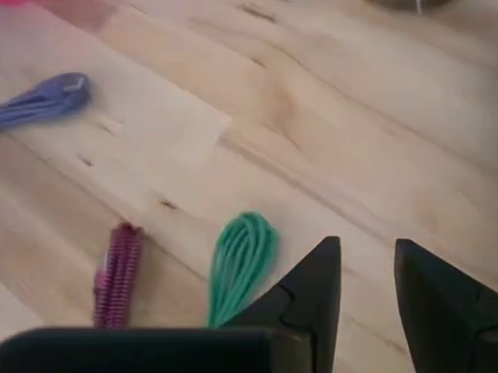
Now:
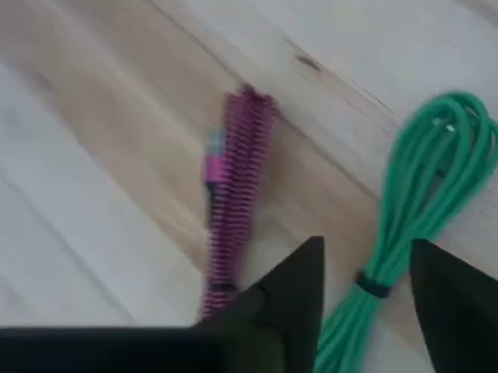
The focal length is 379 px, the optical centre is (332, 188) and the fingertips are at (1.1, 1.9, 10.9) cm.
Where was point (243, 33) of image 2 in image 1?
[126, 191]
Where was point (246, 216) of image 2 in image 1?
[121, 307]
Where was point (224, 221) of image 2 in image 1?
[104, 313]
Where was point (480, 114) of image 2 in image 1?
[261, 221]
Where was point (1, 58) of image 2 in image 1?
out of view
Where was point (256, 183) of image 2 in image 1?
[129, 284]
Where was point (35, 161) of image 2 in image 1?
out of view
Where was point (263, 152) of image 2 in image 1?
[135, 263]
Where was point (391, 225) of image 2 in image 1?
[214, 296]
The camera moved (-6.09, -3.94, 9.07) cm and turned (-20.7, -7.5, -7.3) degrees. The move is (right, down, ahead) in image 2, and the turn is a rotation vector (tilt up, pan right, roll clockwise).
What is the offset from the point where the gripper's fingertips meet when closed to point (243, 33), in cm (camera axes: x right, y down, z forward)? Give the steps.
In image 1: (126, 191)
Lens distortion: small
Without the rotation = (126, 191) rotated by (20.7, 7.5, 7.3) degrees = (184, 28)
Parallax in x = 184 − 243 = -59 px
Pixels from centre = 184 − 332 = -148 px
Depth = (focal length × move right − pixels from centre × move ahead) / parallax = (379 × (-6.09) − (-148) × 9.07) / (-59) = (-2308.11 − (-1342.36)) / (-59) = -965.75 / (-59) = 16.4 cm
Right of the camera = (x − centre x) × depth / focal length = (243 − 332) × 16.4 / 379 = -3.9 cm
Down from the camera = (y − centre y) × depth / focal length = (33 − 188) × 16.4 / 379 = -6.7 cm
From the fingertips = (right, down, depth) − fingertips = (-3.9, -6.7, 16.4) − (1.1, 1.9, 10.9) = (-5.0, -8.6, 5.5) cm
If I closed now, would that point be between the fingertips? no
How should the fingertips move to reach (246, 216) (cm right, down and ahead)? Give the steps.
In image 1: (121, 307)
Lens distortion: small
Without the rotation = (121, 307) rotated by (20.7, 7.5, 7.3) degrees = (184, 142)
Parallax in y = 142 − 216 = -74 px
Pixels from centre = 142 − 188 = -46 px
Depth = (focal length × move down − pixels from centre × move ahead) / parallax = (379 × (-3.94) − (-46) × 9.07) / (-74) = (-1493.26 − (-417.22)) / (-74) = -1076.04 / (-74) = 14.5 cm
Right of the camera = (x − centre x) × depth / focal length = (246 − 332) × 14.5 / 379 = -3.3 cm
Down from the camera = (y − centre y) × depth / focal length = (216 − 188) × 14.5 / 379 = 1.1 cm
From the fingertips = (right, down, depth) − fingertips = (-3.3, 1.1, 14.5) − (1.1, 1.9, 10.9) = (-4.4, -0.8, 3.6) cm
If I closed now, would that point be between the fingertips? no
